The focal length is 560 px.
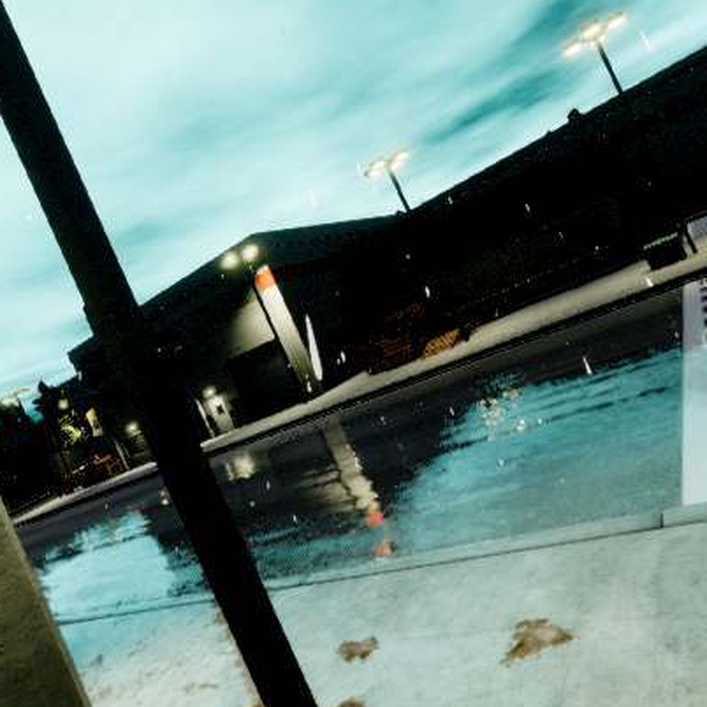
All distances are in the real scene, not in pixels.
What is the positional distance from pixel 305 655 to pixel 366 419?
14.6m

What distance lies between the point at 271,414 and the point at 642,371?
1184 inches

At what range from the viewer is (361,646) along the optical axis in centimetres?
612

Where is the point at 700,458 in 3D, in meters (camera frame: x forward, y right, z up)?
(6.97, 4.36, -1.29)

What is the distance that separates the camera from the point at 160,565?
47.1ft

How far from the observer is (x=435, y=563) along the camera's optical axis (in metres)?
7.04

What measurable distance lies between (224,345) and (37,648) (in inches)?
1448

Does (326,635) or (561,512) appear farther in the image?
(561,512)

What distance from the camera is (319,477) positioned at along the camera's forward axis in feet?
51.1

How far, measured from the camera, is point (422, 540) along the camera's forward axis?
28.1 ft

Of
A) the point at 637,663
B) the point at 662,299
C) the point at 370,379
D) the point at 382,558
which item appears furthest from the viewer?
the point at 370,379

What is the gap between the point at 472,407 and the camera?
15.2m

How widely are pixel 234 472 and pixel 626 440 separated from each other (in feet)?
57.2

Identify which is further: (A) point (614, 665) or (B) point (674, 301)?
(B) point (674, 301)

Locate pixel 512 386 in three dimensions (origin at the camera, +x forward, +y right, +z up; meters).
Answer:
(15.42, 4.40, -0.84)

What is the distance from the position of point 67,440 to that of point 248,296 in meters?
55.4

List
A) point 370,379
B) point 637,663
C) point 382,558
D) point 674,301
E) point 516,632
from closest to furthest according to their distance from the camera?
point 637,663, point 516,632, point 382,558, point 674,301, point 370,379

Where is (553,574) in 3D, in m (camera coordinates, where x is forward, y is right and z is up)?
(5.67, 1.98, -2.15)

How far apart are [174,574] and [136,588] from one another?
1.10 metres

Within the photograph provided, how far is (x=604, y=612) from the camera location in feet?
15.8

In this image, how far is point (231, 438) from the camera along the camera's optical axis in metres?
34.4

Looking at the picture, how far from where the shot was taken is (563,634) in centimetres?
481

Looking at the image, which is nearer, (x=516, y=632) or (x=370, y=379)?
(x=516, y=632)
